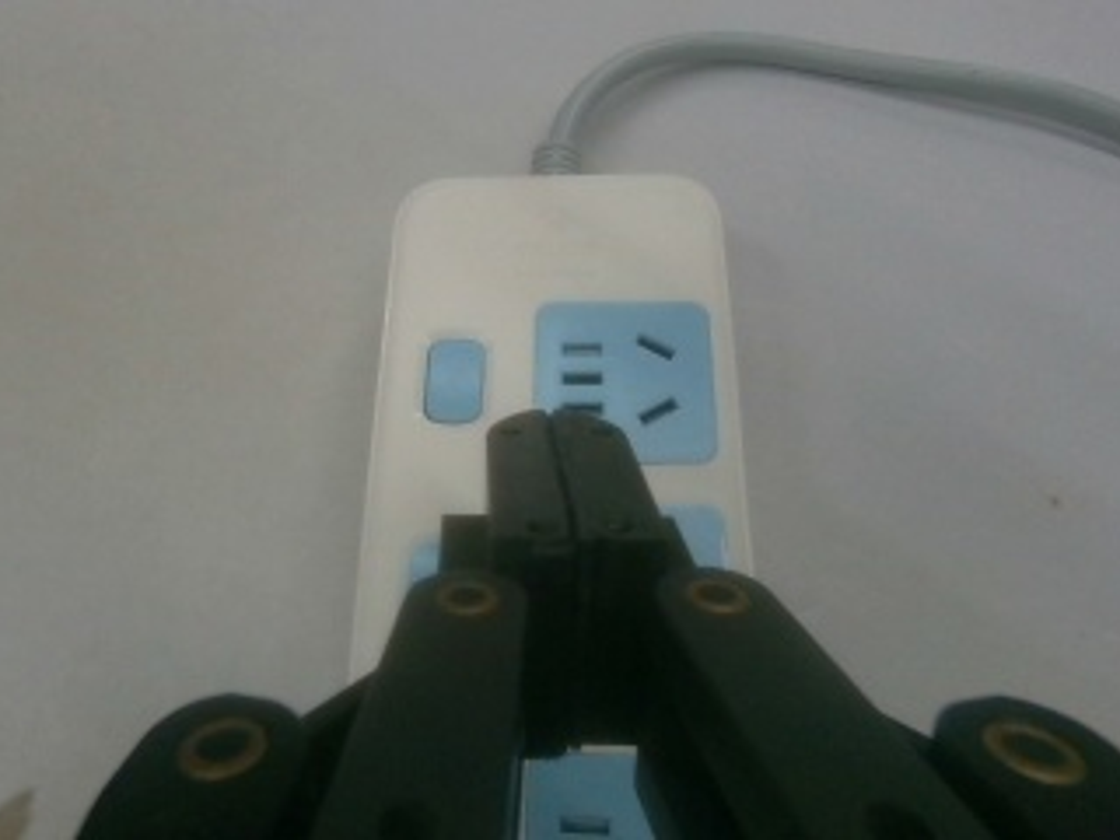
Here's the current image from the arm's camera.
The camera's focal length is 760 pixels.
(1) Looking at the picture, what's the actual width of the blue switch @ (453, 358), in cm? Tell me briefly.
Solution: Width-wise, the blue switch @ (453, 358) comes in at 1.2 cm.
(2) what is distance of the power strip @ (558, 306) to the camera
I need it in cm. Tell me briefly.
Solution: In this image, the depth of the power strip @ (558, 306) is roughly 15.4 cm.
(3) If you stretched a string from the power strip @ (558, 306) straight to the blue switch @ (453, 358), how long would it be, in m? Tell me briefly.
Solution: The power strip @ (558, 306) and the blue switch @ (453, 358) sit about 0.024 m from each other.
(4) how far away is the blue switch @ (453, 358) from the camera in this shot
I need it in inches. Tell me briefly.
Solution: The estimated depth of the blue switch @ (453, 358) from the camera is 5.9 in.
